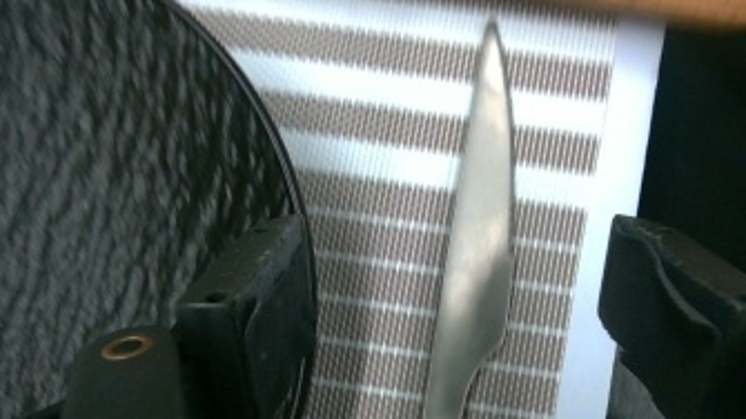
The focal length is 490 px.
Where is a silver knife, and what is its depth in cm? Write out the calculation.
Location: (475, 255)
Endpoints: (444, 276), (510, 287)
Size in the image = √((510 − 444)² + (287 − 276)²) = 67 px
Actual size ≈ 2.0 cm
Depth = focal length × actual size ÷ size in the image = 490 × 2.0 ÷ 67 = 14.6 cm
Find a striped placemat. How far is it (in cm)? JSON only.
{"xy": [397, 123], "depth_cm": 14.9}
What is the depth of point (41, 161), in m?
0.143
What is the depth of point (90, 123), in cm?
14.0
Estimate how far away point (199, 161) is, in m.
0.137
